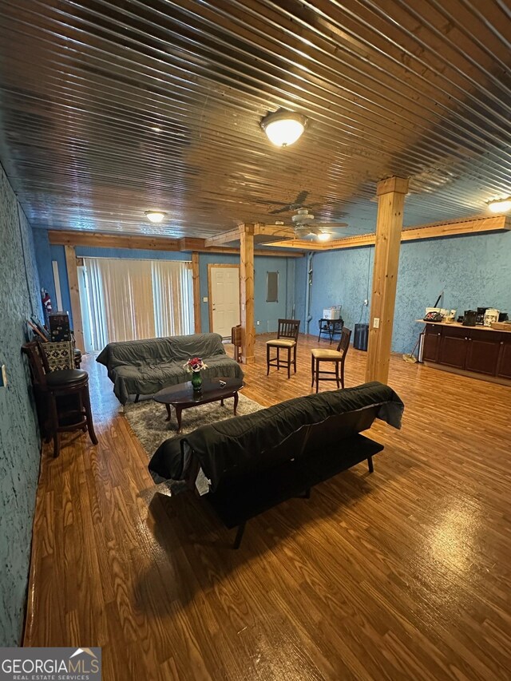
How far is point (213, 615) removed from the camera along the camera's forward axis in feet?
5.02

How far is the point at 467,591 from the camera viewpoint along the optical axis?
1.66 m

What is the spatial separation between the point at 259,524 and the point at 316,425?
0.81m

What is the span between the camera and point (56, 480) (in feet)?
8.50

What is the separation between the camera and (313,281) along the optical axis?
9305 mm

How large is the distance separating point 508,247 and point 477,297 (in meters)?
0.93

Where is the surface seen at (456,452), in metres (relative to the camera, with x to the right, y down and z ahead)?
(1.97, 1.10, 3.04)

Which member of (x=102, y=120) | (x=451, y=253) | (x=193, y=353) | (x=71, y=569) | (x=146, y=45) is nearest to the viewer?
(x=146, y=45)

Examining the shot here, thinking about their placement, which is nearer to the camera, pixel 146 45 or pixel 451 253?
pixel 146 45

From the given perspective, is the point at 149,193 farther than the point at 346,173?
Yes

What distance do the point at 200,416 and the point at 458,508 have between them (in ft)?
8.84

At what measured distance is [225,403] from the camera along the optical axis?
432 centimetres

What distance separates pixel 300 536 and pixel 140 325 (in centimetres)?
656

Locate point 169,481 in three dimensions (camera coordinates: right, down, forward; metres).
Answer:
(-0.70, 1.15, 2.51)

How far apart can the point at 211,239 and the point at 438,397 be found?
5.70 meters

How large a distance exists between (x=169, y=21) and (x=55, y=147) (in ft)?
5.79

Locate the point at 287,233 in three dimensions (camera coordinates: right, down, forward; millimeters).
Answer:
(619, -2102, 6082)

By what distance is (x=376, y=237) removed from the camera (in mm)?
3467

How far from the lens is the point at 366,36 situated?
1.43 meters

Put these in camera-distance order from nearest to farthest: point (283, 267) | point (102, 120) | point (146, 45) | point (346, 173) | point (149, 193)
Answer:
point (146, 45) < point (102, 120) < point (346, 173) < point (149, 193) < point (283, 267)

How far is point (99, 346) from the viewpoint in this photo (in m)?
7.18

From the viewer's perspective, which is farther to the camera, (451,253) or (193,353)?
(451,253)

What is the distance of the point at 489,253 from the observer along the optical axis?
555 cm
